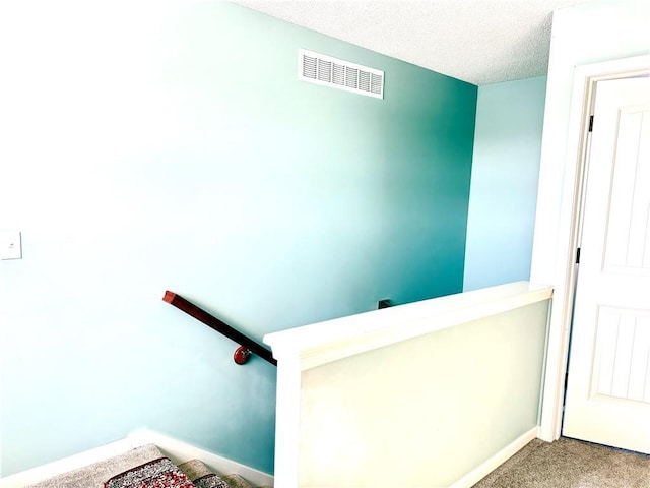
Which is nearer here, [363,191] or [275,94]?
[275,94]

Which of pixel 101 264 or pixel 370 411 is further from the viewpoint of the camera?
pixel 101 264

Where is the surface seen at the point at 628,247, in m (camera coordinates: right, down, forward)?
(1.57, 0.02, 2.24)

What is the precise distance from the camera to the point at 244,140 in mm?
2426

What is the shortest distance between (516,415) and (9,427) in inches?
93.4

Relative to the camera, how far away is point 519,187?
3.65m

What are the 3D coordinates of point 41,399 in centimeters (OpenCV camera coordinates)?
(-123, 67, 188)

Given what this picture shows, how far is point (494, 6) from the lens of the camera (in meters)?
2.24

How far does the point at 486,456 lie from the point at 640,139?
68.7 inches

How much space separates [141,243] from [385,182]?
5.94 feet

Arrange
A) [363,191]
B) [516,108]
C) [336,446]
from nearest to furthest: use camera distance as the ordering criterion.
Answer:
[336,446], [363,191], [516,108]

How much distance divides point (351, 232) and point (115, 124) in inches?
64.2

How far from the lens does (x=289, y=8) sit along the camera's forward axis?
236cm

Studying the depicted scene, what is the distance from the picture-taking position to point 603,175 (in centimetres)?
226

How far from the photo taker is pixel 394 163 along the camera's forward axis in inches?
129

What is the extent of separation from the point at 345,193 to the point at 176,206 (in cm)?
120

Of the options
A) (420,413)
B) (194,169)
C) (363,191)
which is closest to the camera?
(420,413)

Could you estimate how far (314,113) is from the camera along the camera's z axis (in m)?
2.73

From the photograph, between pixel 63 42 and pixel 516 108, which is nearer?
pixel 63 42

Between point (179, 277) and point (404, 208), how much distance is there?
6.10 feet

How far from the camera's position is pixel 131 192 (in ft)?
6.74

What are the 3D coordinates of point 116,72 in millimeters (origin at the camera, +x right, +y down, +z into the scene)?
(-947, -776, 1965)

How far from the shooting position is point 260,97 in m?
2.47
